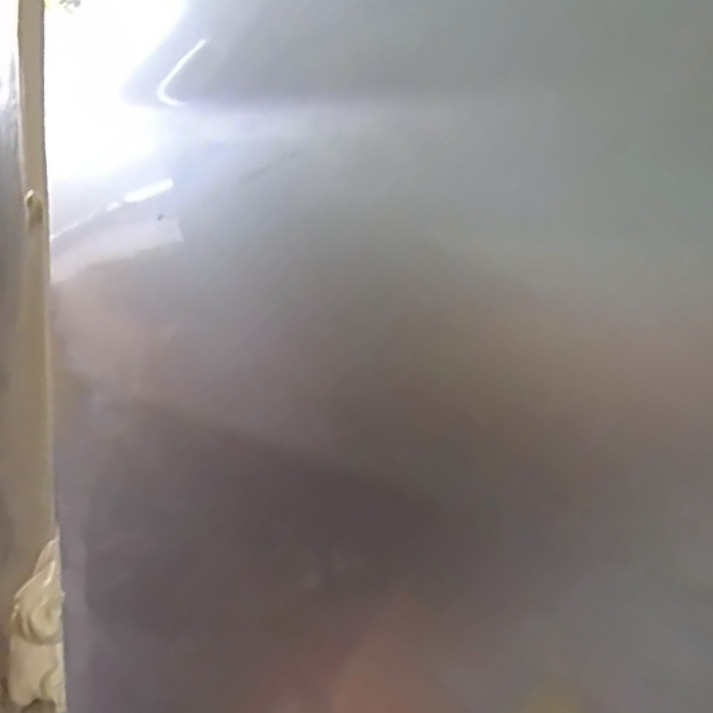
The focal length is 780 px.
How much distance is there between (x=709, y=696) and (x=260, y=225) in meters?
0.276

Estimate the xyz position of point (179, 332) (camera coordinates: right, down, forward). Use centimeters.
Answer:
(-9.4, -1.3, 40.9)

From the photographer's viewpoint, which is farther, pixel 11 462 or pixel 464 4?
pixel 464 4

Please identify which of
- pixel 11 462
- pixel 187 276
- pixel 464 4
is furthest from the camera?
pixel 187 276

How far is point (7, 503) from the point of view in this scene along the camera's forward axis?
188 millimetres

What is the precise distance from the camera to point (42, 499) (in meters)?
0.181

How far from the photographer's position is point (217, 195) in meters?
0.391

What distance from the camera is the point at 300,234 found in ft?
1.195

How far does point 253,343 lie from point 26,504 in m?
0.214

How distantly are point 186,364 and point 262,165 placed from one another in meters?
0.111

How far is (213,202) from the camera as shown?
1.289 feet

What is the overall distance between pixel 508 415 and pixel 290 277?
130mm

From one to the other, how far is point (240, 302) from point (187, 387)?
0.054 metres

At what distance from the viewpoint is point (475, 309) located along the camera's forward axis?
1.015 ft

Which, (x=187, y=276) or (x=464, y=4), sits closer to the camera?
(x=464, y=4)

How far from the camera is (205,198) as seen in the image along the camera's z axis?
0.396 metres

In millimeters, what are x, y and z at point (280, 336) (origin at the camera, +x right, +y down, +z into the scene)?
(-38, -10, 383)

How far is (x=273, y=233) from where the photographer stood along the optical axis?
374 mm

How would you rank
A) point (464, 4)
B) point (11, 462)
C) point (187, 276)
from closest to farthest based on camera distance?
point (11, 462)
point (464, 4)
point (187, 276)

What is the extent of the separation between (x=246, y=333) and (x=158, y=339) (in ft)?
0.177

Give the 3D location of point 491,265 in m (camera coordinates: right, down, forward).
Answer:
(0.050, -0.034, 0.298)

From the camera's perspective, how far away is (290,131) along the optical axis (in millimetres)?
357
